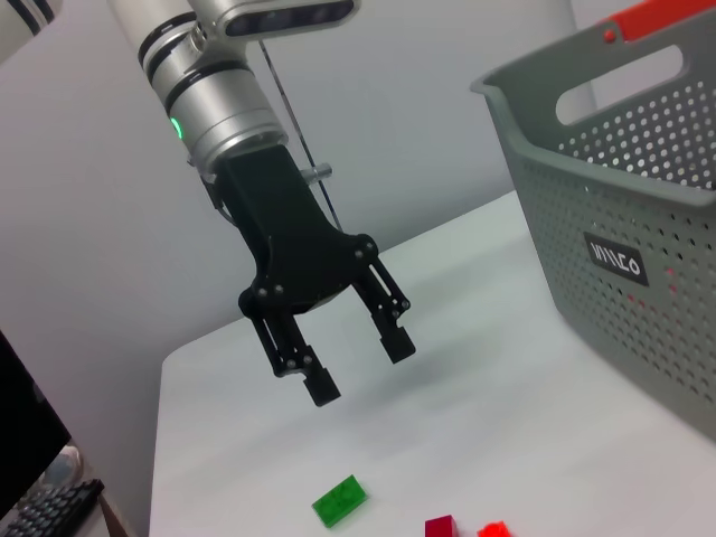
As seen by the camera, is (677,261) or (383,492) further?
(383,492)

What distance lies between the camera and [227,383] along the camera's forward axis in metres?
0.644

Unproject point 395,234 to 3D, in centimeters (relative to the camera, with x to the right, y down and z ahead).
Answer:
(3.7, -4.4, 82.4)

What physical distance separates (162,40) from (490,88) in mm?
200

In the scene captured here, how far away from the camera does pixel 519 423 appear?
1.415ft

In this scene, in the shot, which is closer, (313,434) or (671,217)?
(671,217)

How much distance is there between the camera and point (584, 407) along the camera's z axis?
42.2 centimetres

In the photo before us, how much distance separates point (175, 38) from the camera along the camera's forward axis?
39.9cm

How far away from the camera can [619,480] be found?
0.360 meters

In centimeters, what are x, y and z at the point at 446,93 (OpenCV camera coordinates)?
(9.4, -20.4, 78.1)

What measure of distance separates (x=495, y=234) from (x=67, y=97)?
457 mm

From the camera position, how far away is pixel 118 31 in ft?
2.226

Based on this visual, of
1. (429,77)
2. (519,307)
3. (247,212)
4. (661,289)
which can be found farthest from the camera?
(429,77)

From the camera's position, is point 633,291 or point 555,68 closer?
point 633,291

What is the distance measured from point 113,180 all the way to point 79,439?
313 millimetres

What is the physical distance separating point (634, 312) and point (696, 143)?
0.241 m

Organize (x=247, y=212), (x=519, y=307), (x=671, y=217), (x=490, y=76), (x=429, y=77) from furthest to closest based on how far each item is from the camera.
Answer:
(x=429, y=77) → (x=519, y=307) → (x=490, y=76) → (x=247, y=212) → (x=671, y=217)

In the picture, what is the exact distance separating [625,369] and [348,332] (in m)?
0.275

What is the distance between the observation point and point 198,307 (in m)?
0.788

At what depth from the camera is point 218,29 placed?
36.8 centimetres

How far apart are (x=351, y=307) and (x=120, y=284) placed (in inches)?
10.54

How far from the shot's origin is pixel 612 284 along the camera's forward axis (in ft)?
1.282

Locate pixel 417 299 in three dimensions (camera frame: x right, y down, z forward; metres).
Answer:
(0.051, 0.027, 0.646)
